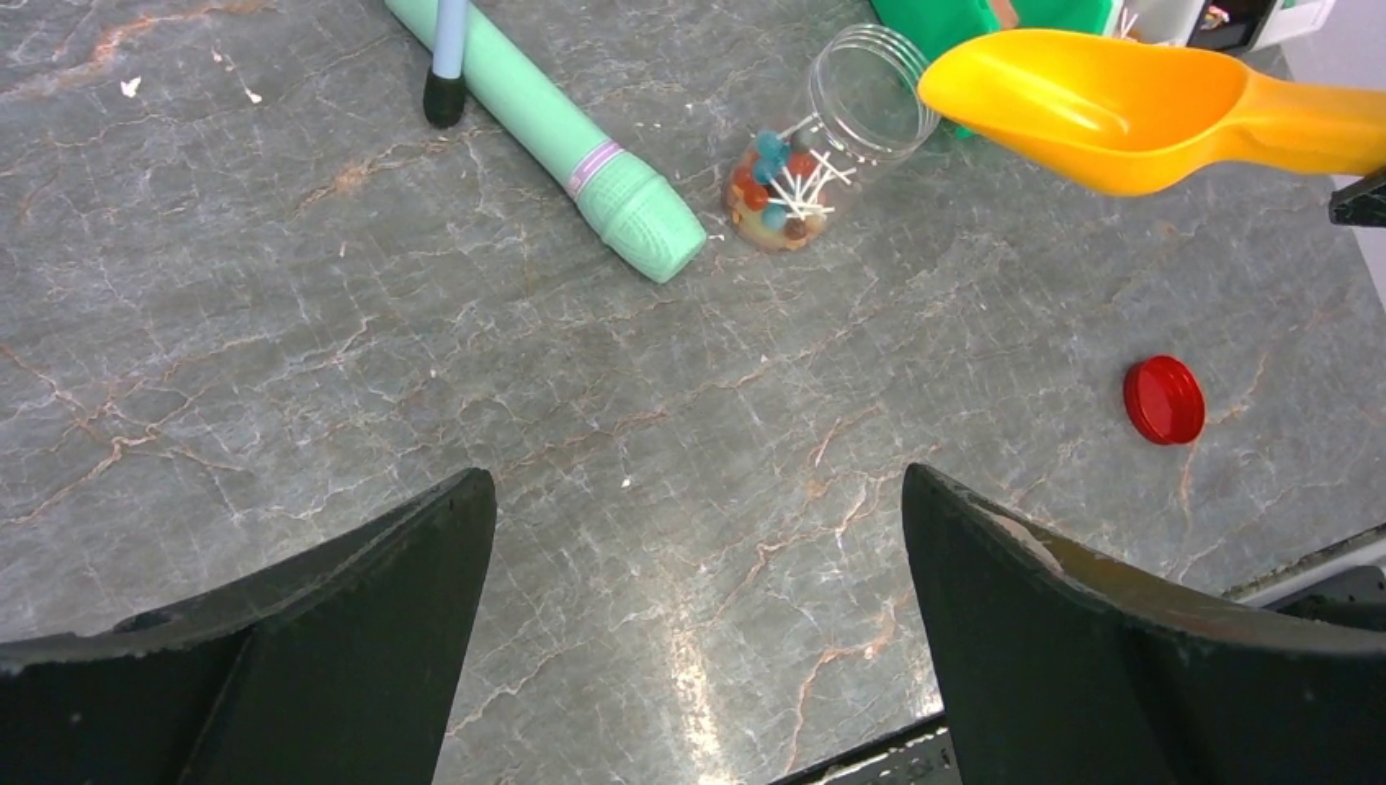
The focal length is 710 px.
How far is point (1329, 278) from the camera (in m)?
0.62
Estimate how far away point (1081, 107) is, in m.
0.29
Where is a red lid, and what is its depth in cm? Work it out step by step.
Pixel: (1162, 399)
Edge pixels: (1164, 355), (1164, 445)
Span in the image = 445 - 355 = 90 px
Physical span ≈ 6.4 cm
Depth = focal length × physical span / span in the image = 710 × 6.4 / 90 = 50.5 cm
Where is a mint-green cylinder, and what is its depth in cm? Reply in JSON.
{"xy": [554, 139], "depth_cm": 34.8}
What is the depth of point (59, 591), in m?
0.27
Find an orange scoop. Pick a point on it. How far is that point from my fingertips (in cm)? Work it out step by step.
Where the fingertips would meet: pixel (694, 483), depth ≈ 14.9 cm
Orange scoop: pixel (1126, 107), depth ≈ 28.3 cm
Ahead = object depth - fingertip depth = 28.3 - 14.9 = 13.4 cm
Right of the fingertips ≈ 17.3 cm
Down from the fingertips ≈ -13.5 cm
Straight-line distance = √(ahead² + right² + down²) = √(13.4² + 17.3² + (-13.5)²) = 25.7 cm
